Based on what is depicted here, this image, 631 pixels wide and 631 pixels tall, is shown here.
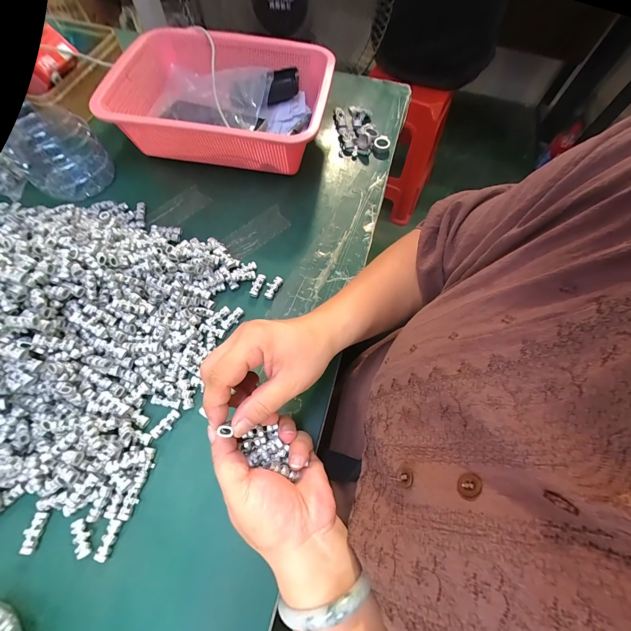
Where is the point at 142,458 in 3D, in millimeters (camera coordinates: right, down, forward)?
(-161, 134, 274)

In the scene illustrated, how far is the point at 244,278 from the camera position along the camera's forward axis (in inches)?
14.24

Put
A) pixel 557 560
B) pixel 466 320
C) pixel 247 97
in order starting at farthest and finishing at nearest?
pixel 247 97 > pixel 466 320 > pixel 557 560

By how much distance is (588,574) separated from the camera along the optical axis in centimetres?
11.6

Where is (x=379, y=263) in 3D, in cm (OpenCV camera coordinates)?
(6.9, -5.6, 31.6)

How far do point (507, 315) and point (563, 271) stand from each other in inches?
1.44

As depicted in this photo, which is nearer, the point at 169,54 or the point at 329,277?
the point at 329,277

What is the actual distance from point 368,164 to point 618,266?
38.1 cm

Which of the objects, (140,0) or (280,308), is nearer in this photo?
(280,308)

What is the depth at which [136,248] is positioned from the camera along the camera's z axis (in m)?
0.330

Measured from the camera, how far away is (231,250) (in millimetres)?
387

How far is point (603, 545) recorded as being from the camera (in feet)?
0.389

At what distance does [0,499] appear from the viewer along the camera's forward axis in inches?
10.28

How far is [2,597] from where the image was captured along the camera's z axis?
24.1cm

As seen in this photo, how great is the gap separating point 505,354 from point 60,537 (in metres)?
0.387

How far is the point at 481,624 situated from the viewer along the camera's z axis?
0.129 meters

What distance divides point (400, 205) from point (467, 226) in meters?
1.119

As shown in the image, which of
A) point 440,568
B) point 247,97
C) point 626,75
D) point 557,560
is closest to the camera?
point 557,560

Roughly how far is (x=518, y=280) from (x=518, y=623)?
168mm

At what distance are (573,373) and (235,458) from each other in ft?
0.696

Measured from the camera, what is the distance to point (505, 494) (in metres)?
0.151

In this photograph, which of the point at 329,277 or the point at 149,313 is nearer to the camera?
the point at 149,313

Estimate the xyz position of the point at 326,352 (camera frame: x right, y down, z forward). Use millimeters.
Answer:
(8, 29, 230)
